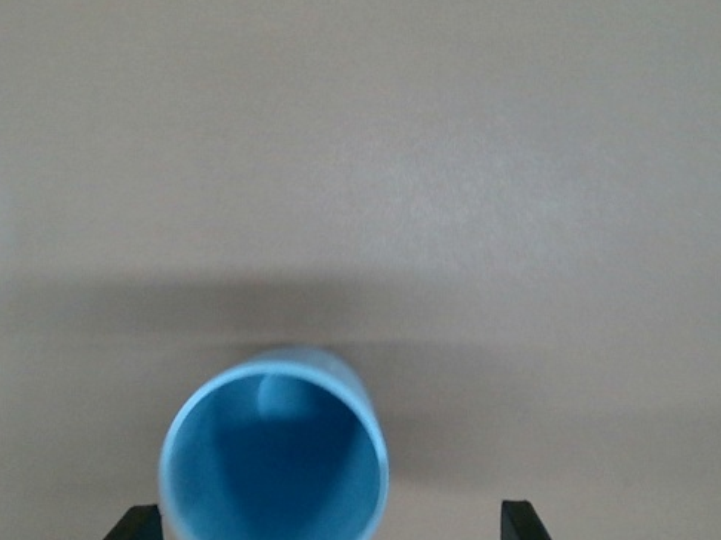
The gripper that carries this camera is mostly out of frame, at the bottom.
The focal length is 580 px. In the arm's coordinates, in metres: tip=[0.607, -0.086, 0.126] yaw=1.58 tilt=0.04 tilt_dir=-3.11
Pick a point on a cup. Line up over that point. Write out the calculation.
Cup: pixel (272, 465)
Spot straight below the gripper: (346, 404)
Offset right in the picture: about -0.037 m
Offset up in the picture: about -0.027 m
Picture right, in the arm's axes = (cos(yaw), sin(yaw)) = (cos(1.58), sin(1.58)) = (-0.009, 1.000)
Picture up, in the arm's axes = (-sin(yaw), cos(yaw)) = (-1.000, -0.009)
Move = offset right * picture right + offset up * picture up = -0.037 * (-0.009, 1.000) + (-0.027) * (-1.000, -0.009) = (0.027, -0.037) m
Target = tip + move = (0.607, -0.086) + (0.027, -0.037) = (0.634, -0.123) m
Distance to move = sqrt(0.027^2 + (-0.037)^2) = 0.046 m
Already lined up (within 0.02 m)? 0.046 >= 0.02, so no
